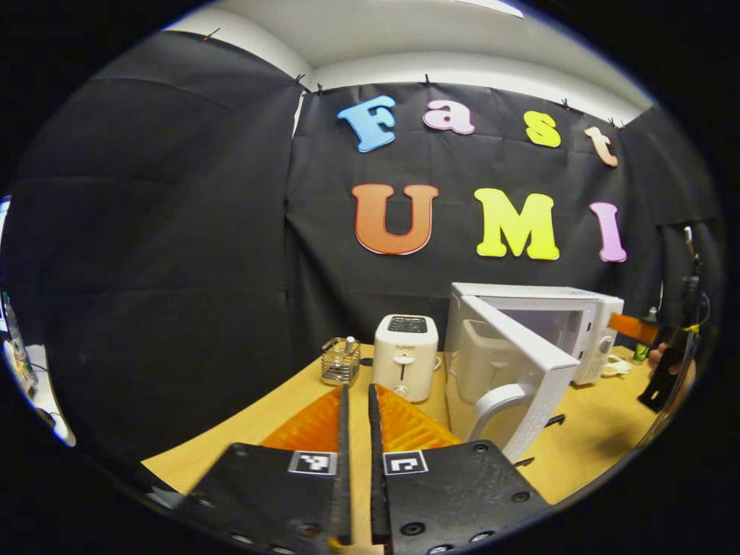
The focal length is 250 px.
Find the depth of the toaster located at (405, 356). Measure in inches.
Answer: 16.4
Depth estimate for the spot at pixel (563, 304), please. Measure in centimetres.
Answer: 40.2
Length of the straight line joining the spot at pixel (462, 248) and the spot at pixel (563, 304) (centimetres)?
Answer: 49.5
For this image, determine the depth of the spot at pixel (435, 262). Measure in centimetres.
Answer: 86.9
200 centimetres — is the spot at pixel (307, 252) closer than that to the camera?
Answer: yes
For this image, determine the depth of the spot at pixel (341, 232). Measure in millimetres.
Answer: 915
